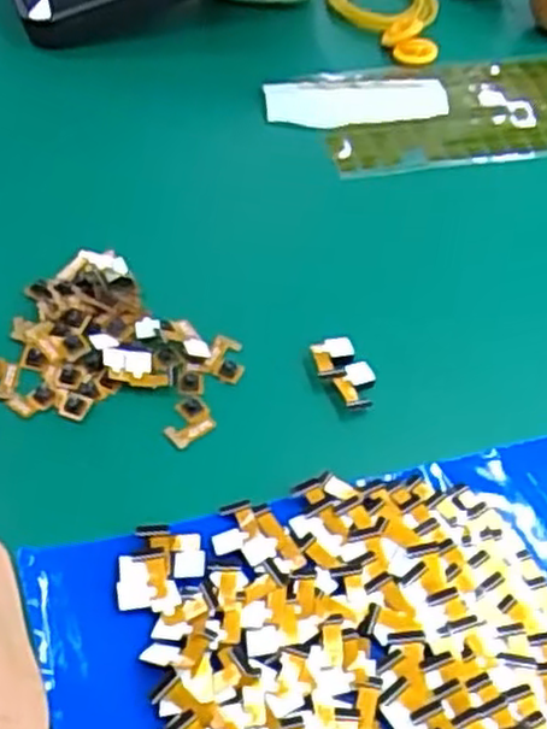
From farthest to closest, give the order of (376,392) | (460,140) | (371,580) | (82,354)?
(376,392)
(460,140)
(82,354)
(371,580)

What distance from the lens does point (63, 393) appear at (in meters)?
0.280

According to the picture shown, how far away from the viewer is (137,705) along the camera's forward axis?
0.213 m

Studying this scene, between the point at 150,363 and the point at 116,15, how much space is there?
20.9 cm

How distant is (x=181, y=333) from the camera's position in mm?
302

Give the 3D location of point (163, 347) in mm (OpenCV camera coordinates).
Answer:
(-38, -5, 297)

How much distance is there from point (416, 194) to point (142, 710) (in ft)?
0.872

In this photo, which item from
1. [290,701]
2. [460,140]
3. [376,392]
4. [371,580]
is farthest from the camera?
[376,392]

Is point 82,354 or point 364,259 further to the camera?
point 364,259

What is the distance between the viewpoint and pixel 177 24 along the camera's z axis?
428 millimetres

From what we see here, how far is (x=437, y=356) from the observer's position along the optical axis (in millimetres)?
464

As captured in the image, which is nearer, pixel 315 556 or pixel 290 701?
pixel 290 701

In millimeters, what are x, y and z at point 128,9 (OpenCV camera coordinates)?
(-67, -160, 418)

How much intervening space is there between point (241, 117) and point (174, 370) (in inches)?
6.40

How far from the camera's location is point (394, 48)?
439 millimetres

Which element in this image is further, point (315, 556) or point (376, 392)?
point (376, 392)

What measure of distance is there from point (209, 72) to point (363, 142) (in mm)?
78

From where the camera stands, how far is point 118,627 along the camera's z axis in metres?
0.228

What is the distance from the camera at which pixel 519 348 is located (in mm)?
461

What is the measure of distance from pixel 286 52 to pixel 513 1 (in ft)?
0.430

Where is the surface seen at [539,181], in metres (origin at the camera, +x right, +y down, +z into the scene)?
(0.118, -0.079, 0.407)

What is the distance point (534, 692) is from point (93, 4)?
0.346 meters

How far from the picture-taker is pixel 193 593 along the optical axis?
0.771 feet
